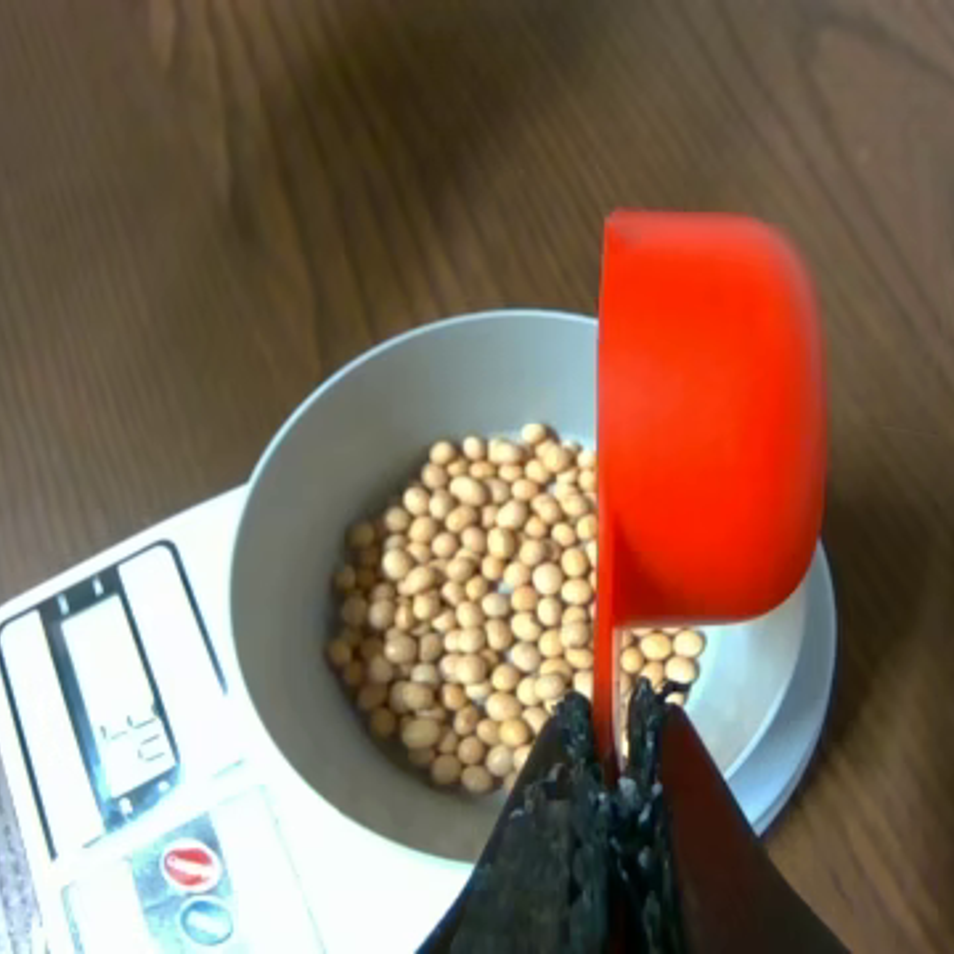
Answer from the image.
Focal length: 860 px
For the TCP to reach the scale located at [194, 857], what translation is needed in the TCP frame? -> 100 mm to the left, 106 mm down, 82 mm forward
Verify: TCP axis passes within 15 mm of the bowl located at [483, 372]. Return a boolean. -> false
How far are you from the scoop located at [714, 406]? Measure from the fingertips. -> 47 mm
how far in front of the tool tip is the bowl located at [483, 372], along the approach -> 130 mm
